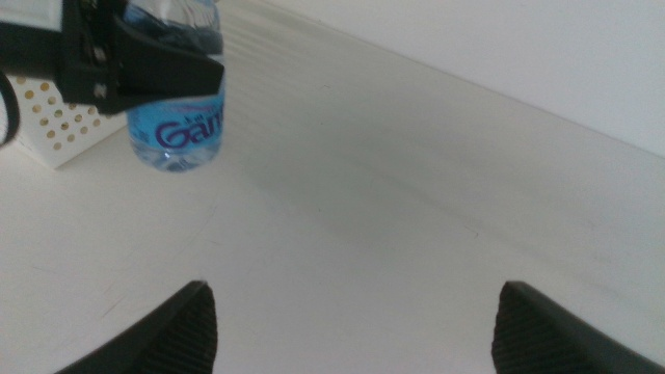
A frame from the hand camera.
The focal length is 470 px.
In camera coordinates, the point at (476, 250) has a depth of 0.41 m.
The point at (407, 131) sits 0.52 m from the camera.
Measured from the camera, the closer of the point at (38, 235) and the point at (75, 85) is the point at (75, 85).
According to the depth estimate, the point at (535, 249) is 0.41 m from the camera.
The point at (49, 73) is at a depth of 0.25 m.
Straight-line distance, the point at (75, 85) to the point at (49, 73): 0.03 m.
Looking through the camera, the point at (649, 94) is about 0.46 m away.
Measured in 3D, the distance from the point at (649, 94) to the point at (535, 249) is 0.21 m.
